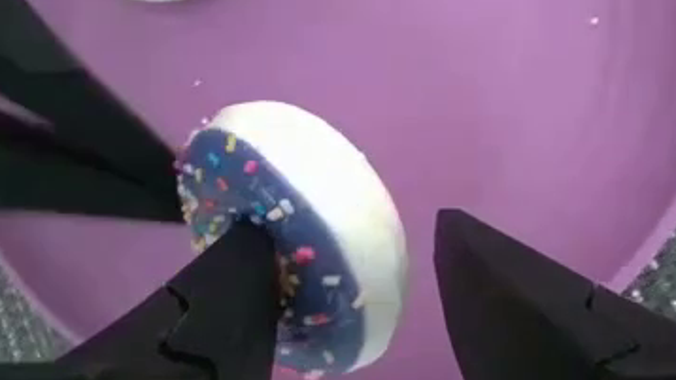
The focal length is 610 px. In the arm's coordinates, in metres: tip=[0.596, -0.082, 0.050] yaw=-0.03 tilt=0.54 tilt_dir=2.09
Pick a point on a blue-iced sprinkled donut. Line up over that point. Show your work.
Blue-iced sprinkled donut: at (272, 171)
Where the gripper would land: (356, 231)
Offset right in the image ≈ -0.007 m
Offset up in the image ≈ 0.011 m
Image right, in the arm's axes = (cos(yaw), sin(yaw)) = (cos(-0.03), sin(-0.03)) = (1.000, -0.030)
Image up, in the arm's axes = (-sin(yaw), cos(yaw)) = (0.030, 1.000)
Move = offset right × image right + offset up × image up = -0.007 × (1.000, -0.030) + 0.011 × (0.030, 1.000) = (-0.007, 0.011) m
New position = tip + move = (0.596, -0.082) + (-0.007, 0.011) = (0.589, -0.071) m
Length of the move = √((-0.007)² + 0.011²) = 0.013 m
Already lined up (within 0.02 m)? 0.013 < 0.02, so yes
